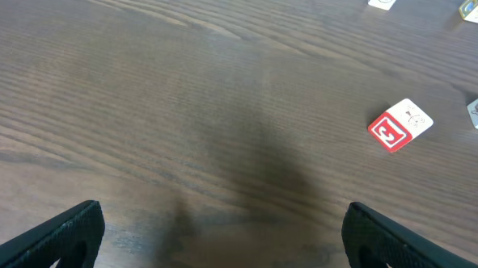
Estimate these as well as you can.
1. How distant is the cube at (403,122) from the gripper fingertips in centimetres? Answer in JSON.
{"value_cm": 19.3}
